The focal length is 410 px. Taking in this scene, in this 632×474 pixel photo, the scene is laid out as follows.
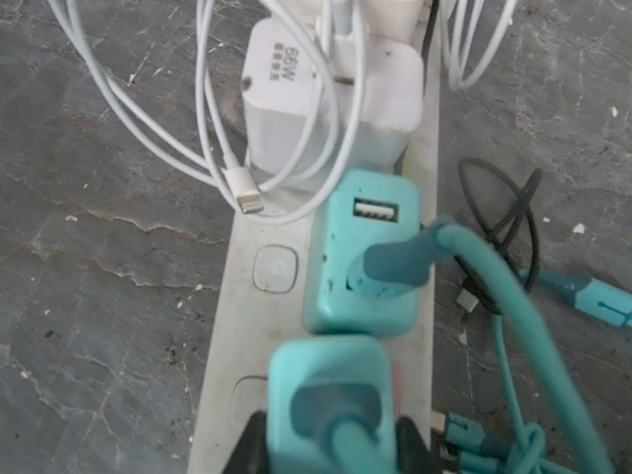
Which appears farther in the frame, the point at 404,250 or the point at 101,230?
the point at 101,230

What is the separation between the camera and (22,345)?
170 mm

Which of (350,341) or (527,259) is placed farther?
(527,259)

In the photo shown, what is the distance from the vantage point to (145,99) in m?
0.196

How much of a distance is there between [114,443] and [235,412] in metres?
0.059

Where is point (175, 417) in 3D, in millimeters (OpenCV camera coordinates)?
(-54, 65, 166)

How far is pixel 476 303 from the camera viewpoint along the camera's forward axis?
0.590 feet

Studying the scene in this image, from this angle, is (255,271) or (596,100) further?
(596,100)

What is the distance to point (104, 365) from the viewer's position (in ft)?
0.557

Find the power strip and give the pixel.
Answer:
(245, 318)

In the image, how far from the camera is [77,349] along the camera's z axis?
171mm

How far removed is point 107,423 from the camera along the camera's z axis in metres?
0.165

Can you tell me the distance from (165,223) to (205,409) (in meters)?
0.079

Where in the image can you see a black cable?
[504,191]

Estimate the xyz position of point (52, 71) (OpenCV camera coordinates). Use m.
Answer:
(-0.127, -0.076, 0.198)

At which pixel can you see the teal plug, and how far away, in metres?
(302, 465), 0.081 metres

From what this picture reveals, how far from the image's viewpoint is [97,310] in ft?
0.571

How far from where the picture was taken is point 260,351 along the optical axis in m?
0.143

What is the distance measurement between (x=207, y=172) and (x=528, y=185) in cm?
15.5

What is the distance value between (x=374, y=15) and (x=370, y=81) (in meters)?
0.021
